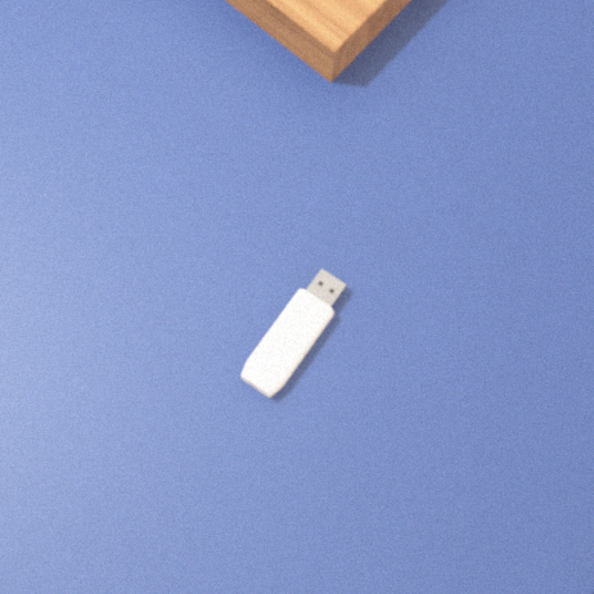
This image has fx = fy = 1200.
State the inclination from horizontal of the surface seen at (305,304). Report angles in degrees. 1 degree
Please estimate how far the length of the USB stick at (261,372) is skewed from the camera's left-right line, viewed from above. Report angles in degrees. 56 degrees
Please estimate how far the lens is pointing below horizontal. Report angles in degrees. 72 degrees
